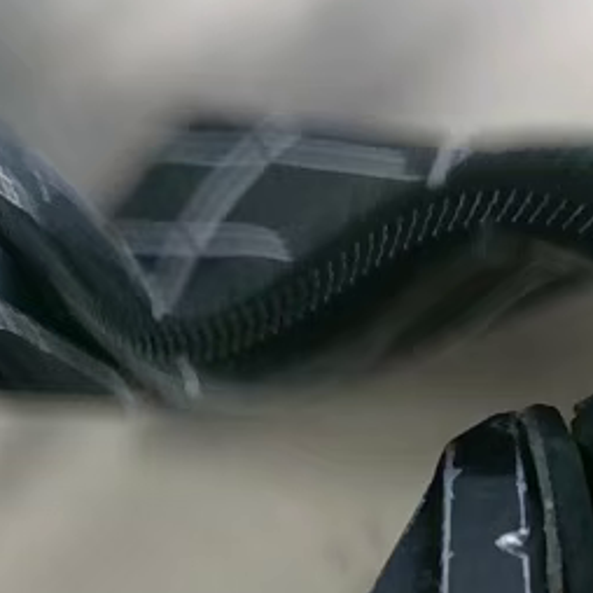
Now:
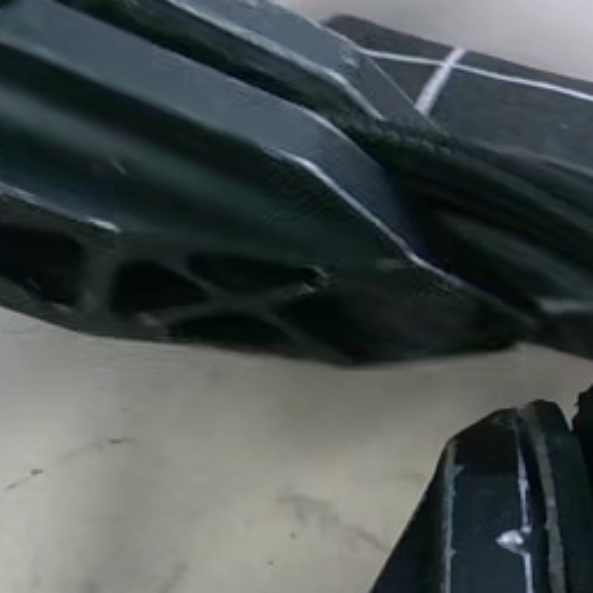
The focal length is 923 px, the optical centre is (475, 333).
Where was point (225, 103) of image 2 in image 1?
moved
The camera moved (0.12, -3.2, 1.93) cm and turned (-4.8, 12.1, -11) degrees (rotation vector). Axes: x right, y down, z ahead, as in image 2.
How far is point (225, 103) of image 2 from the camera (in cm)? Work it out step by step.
Match in image 1: it moved, so can't triangulate
Depth by eye ≈ 7.2 cm
